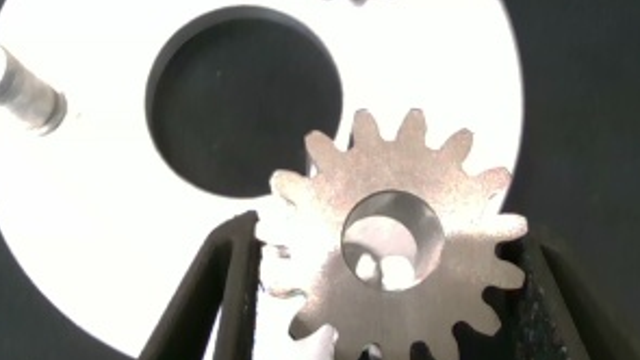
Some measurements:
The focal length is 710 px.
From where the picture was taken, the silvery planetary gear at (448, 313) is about 103mm away.
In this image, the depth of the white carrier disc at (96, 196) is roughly 178mm.
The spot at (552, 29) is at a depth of 189mm.
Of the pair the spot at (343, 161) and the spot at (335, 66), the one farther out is the spot at (335, 66).
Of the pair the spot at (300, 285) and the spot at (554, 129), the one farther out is the spot at (554, 129).
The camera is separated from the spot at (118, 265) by 174mm.
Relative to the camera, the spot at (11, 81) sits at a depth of 164mm.
